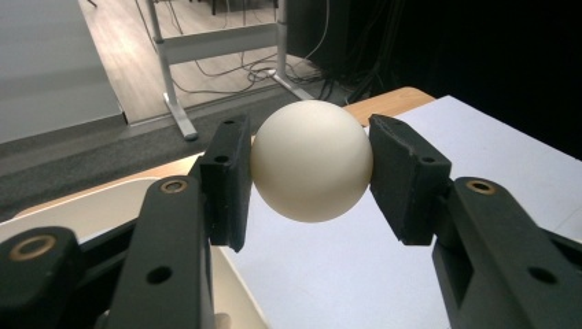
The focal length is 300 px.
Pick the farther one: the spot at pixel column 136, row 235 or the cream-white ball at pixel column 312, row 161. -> cream-white ball at pixel column 312, row 161
